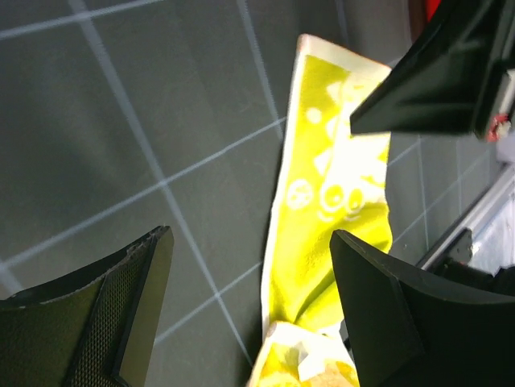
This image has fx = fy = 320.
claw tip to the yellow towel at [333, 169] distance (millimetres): 184
